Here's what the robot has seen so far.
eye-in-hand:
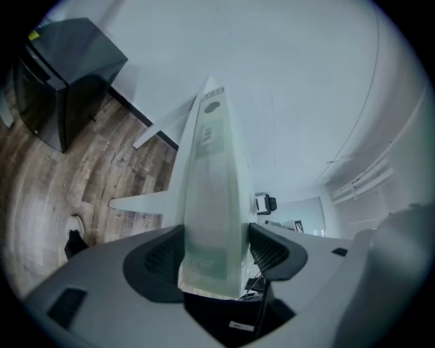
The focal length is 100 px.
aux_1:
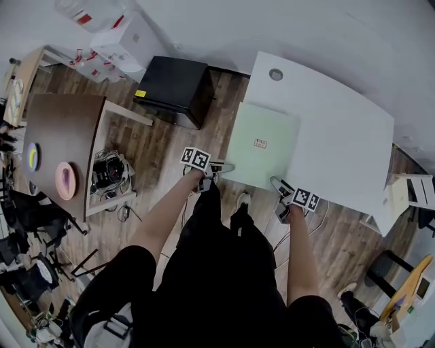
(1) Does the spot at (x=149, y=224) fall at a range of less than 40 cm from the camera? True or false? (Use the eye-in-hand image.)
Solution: False
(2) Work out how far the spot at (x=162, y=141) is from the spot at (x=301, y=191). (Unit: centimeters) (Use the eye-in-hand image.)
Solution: 321.2 cm
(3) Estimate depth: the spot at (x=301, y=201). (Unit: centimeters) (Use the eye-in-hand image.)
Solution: 215.1 cm
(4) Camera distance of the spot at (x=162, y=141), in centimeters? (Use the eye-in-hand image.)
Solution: 105.2 cm
